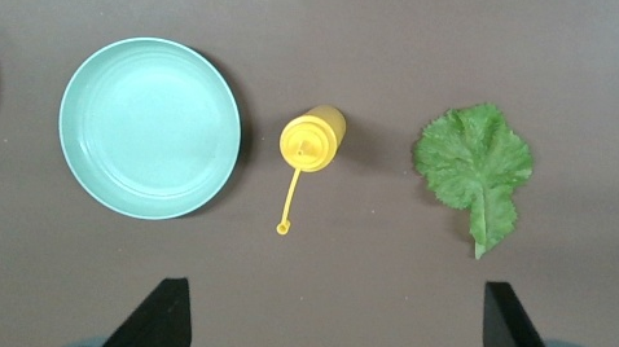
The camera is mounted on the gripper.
Rotate the picture 90 degrees clockwise. Does the yellow squeeze bottle at x=312, y=135 end up below or above the lettuce leaf?
Above
From the camera's view, is it untrue that the yellow squeeze bottle at x=312, y=135 is not to the left of the lettuce leaf?
Yes
